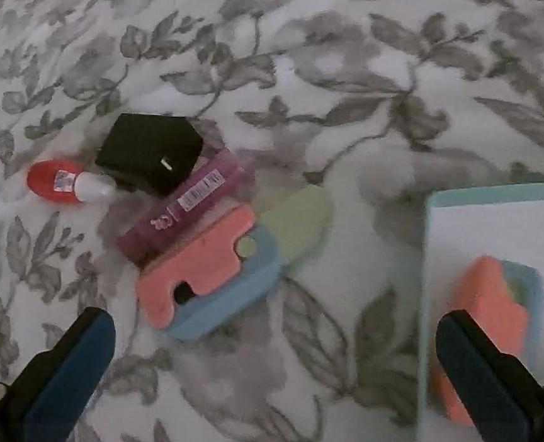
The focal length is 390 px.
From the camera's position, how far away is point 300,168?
7.95 inches

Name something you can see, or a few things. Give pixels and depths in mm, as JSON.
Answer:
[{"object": "pastel folding toy", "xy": [215, 276], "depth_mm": 173}, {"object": "orange-and-blue block", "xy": [492, 308], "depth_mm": 134}, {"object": "tube", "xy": [183, 207], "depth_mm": 200}, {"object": "charger", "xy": [152, 159], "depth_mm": 195}]

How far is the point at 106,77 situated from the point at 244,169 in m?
0.16

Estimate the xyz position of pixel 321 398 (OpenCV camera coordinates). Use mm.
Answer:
(22, 80, 160)

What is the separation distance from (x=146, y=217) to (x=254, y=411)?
0.373ft

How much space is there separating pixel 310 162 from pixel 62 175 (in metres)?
0.16

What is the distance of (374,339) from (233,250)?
0.08 metres

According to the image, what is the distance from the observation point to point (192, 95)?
23.9cm

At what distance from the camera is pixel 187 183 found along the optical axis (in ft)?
0.66

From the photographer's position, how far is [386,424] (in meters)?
0.15

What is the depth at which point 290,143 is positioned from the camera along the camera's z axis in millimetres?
208

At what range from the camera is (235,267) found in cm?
17.2

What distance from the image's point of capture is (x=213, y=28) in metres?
0.26

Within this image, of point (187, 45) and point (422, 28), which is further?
point (187, 45)

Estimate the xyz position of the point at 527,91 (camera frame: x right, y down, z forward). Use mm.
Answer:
(152, -74, 184)

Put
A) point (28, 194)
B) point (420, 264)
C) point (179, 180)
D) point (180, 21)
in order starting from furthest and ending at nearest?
point (180, 21) > point (28, 194) > point (179, 180) > point (420, 264)

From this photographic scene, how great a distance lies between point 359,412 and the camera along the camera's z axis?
0.15m

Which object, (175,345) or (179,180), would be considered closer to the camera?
(175,345)
